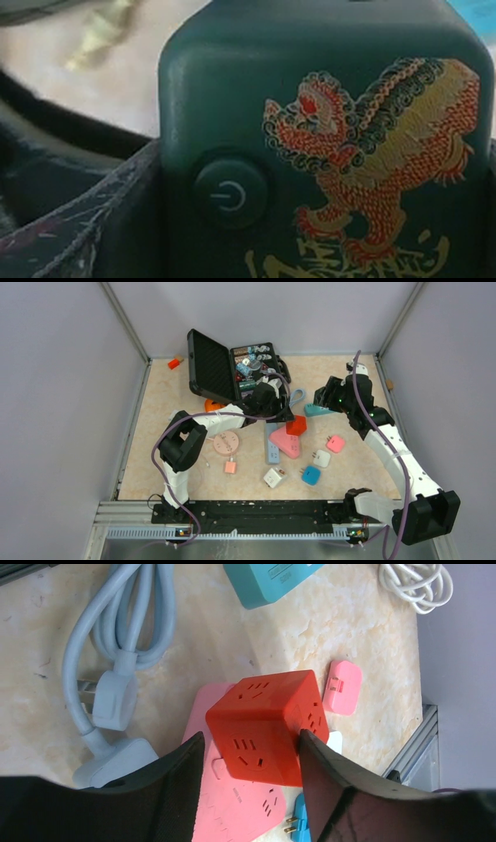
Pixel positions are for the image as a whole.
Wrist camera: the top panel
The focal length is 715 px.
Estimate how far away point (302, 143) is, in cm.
12.0
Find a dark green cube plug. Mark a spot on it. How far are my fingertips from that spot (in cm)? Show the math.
Where the fingertips would meet: at (330, 152), depth ≈ 14.9 cm
Dark green cube plug: at (323, 67), depth ≈ 11.8 cm
Ahead = object depth − fingertip depth = 11.8 − 14.9 = -3.1 cm
Right of the fingertips ≈ 0.0 cm
Down from the fingertips ≈ -1.8 cm
Distance = √(ahead² + right² + down²) = √((-3.1)² + 0.0² + (-1.8)²) = 3.6 cm
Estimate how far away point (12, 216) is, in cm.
22.4
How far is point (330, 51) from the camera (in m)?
0.12
